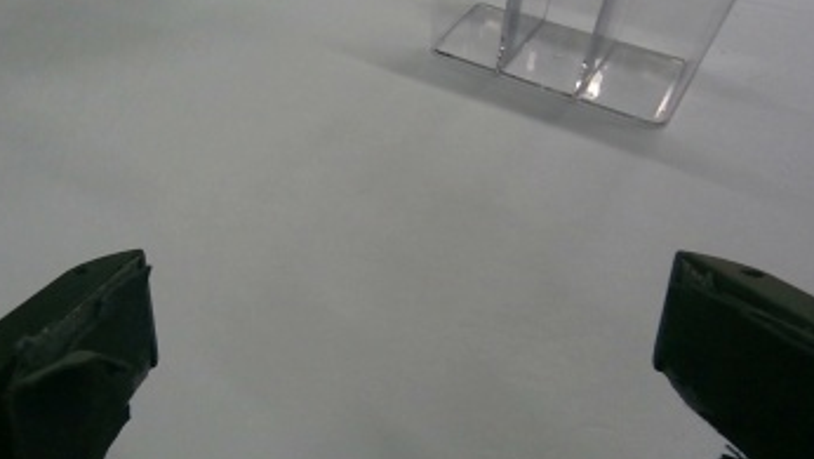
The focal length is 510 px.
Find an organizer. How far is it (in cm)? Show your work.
Location: (596, 29)
Opposite edges: (434, 43), (709, 43)
Apparent span = 709 - 434 = 275 px
Real span: about 12.8 cm
Depth = focal length * real span / apparent span = 510 * 12.8 / 275 = 23.7 cm
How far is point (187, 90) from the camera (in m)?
0.29
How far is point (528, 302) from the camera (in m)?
0.19
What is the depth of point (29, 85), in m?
0.30
